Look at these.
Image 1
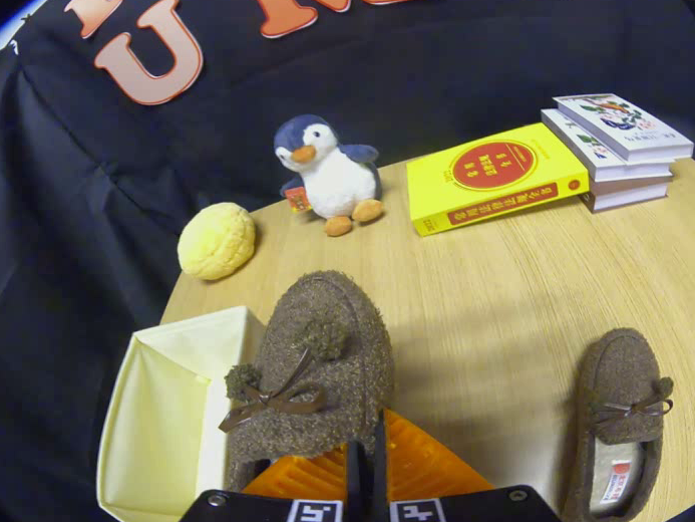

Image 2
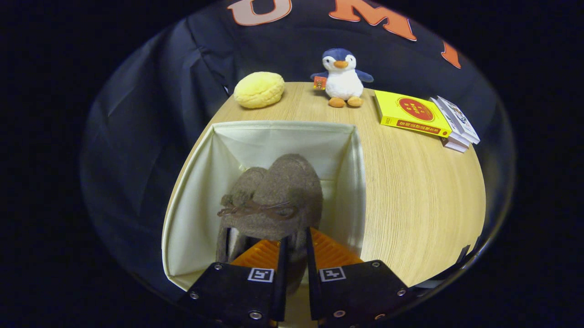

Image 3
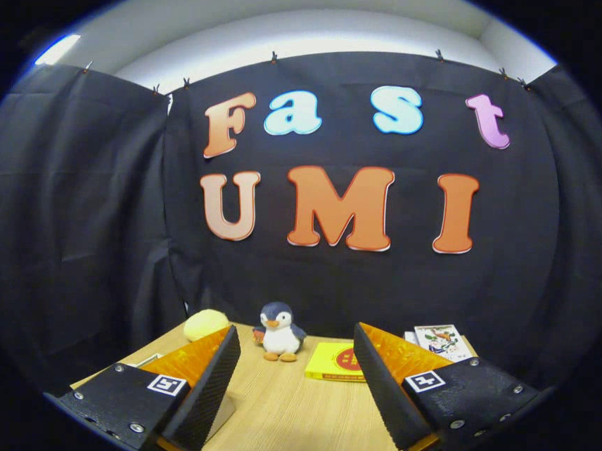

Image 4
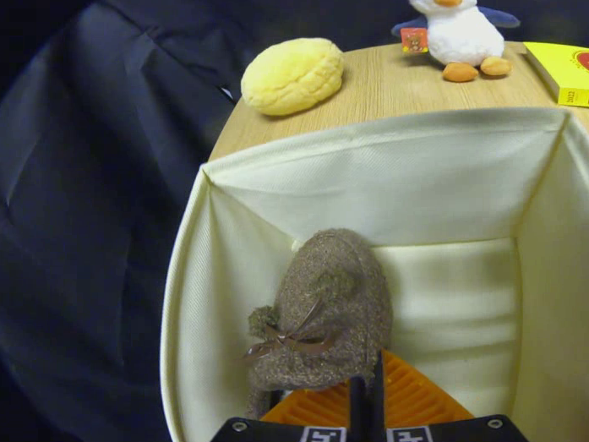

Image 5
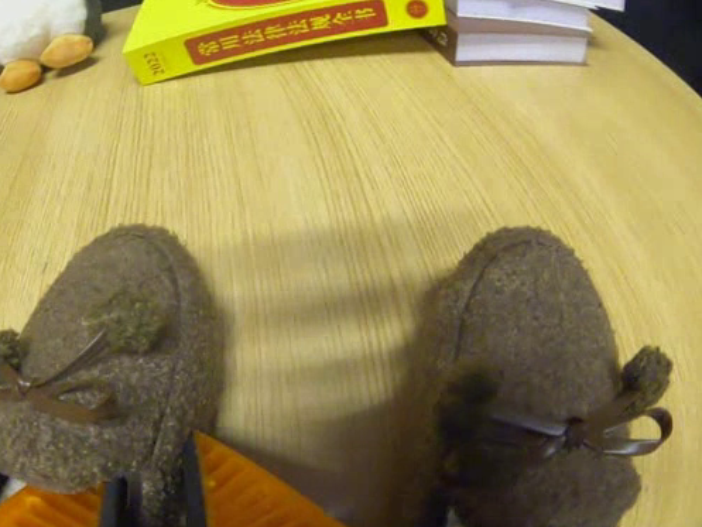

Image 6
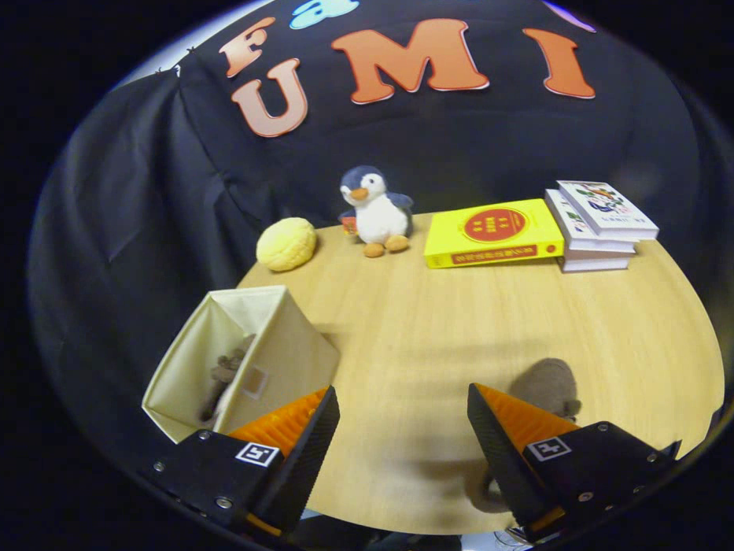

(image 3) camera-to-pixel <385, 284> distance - 0.73m
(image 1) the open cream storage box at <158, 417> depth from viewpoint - 0.31m
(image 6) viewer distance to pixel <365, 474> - 0.23m
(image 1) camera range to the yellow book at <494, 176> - 0.42m
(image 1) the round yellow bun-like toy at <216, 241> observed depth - 0.56m
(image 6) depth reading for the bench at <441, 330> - 0.37m
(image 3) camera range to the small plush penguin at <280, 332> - 0.62m
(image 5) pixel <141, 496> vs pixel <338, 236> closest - pixel <141, 496>
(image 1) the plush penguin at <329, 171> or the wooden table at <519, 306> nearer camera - the wooden table
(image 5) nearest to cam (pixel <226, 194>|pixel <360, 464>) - pixel <360, 464>
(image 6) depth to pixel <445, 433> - 0.25m
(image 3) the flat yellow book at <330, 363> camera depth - 0.53m
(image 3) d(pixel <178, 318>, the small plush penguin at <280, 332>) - 0.74m
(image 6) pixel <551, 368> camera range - 0.21m
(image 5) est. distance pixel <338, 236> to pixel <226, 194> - 0.07m
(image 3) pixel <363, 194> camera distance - 0.74m
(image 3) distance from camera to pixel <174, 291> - 1.02m
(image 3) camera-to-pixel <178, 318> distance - 1.01m
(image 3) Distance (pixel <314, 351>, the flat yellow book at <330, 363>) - 0.12m
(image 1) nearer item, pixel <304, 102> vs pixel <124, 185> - pixel <304, 102>
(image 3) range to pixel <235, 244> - 0.93m
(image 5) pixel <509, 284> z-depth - 0.16m
